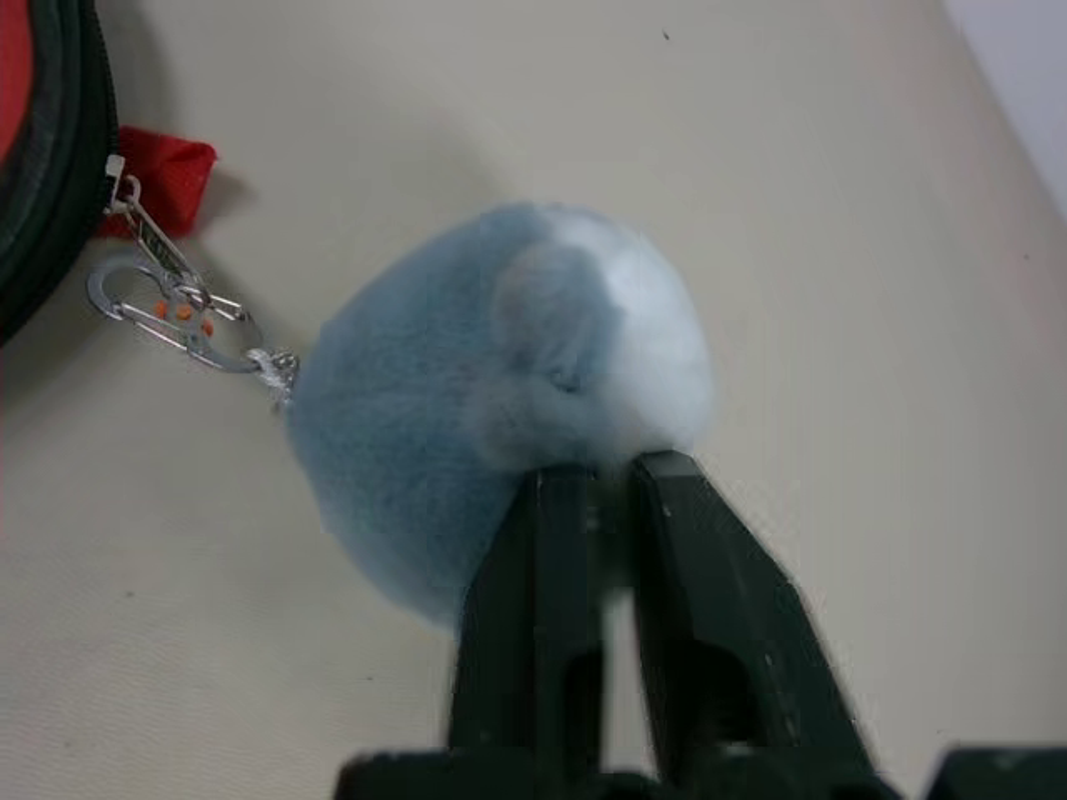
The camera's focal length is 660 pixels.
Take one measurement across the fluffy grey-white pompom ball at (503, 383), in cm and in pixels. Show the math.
Real size ≈ 6.7 cm
Edge pixels: (324, 519), (666, 261)
Size in pixels = √((666 − 324)² + (519 − 261)²) = 428 px
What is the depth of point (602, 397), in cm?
8.8
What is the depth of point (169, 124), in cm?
14.7
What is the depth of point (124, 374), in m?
0.131
